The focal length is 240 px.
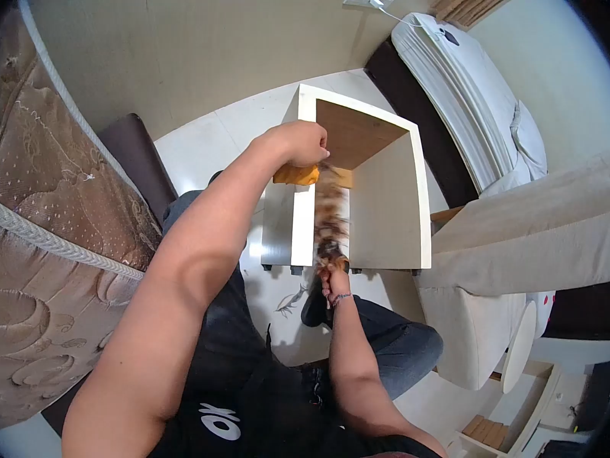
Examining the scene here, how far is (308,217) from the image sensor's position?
1.573 ft

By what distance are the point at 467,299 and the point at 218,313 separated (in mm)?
631

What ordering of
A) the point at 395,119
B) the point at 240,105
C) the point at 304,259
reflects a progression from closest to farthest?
1. the point at 304,259
2. the point at 395,119
3. the point at 240,105

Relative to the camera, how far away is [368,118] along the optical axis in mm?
625

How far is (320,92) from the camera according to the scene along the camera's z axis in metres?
0.550

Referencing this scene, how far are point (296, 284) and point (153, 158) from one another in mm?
643

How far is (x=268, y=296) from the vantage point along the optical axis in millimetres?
822

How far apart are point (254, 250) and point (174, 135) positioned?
56.4 cm

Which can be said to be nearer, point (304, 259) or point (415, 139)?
point (304, 259)

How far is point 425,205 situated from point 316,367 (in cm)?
51.1

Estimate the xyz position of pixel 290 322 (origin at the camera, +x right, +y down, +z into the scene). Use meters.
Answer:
(-0.053, 0.346, 0.831)

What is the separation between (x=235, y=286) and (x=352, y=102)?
0.550 meters

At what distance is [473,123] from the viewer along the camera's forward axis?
30.76 inches

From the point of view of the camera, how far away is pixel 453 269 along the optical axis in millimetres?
547

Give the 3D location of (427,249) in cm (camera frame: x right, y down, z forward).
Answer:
(33.9, 5.5, 58.5)

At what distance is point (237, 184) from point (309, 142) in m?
0.122

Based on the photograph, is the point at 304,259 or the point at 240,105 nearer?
the point at 304,259

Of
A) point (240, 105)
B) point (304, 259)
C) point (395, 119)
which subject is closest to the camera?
point (304, 259)

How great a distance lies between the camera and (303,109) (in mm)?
519

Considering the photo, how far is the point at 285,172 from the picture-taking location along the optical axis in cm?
39.9

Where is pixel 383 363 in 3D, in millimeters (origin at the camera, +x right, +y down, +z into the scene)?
(184, 302, 451)

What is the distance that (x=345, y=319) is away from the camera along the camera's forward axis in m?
0.518
